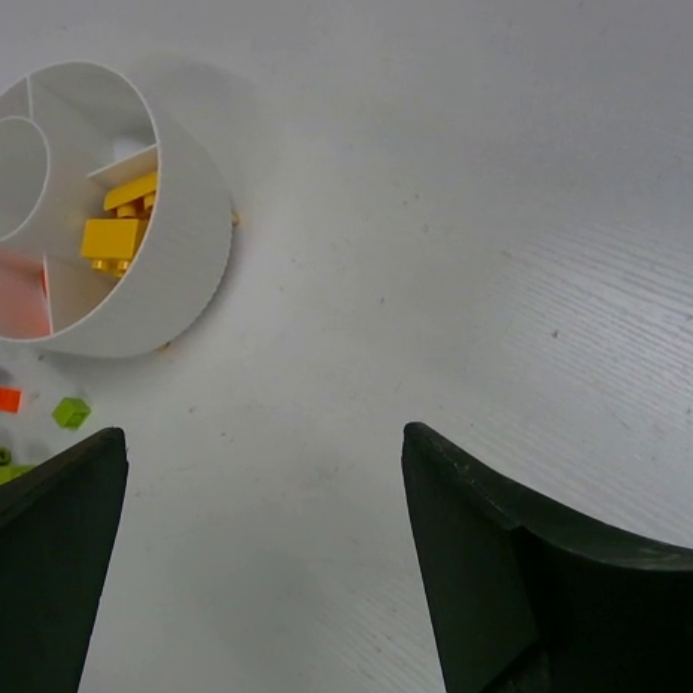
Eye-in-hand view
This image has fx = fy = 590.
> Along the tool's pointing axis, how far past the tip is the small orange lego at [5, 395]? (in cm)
approximately 16.7 cm
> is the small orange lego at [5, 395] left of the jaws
yes
